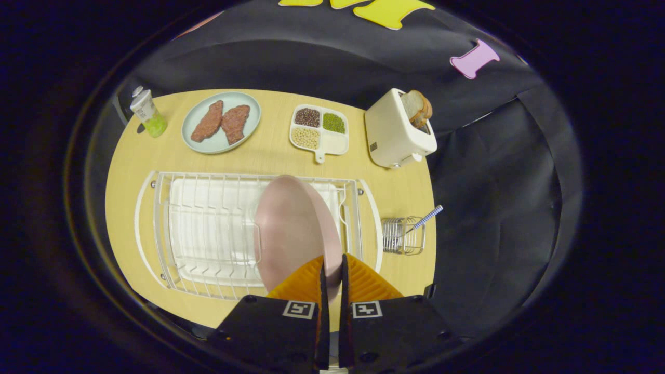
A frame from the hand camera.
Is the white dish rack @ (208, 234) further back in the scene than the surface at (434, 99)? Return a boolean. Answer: False
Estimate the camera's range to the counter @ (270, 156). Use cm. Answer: That's 35.4 cm.
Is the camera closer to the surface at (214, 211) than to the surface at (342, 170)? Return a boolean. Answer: True
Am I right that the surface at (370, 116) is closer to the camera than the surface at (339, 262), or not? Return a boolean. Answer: False
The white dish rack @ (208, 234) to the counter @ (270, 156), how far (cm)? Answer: 24.1 cm
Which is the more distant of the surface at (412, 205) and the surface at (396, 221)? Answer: The surface at (412, 205) is deeper.
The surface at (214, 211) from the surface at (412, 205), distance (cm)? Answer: My estimate is 55.3 cm.
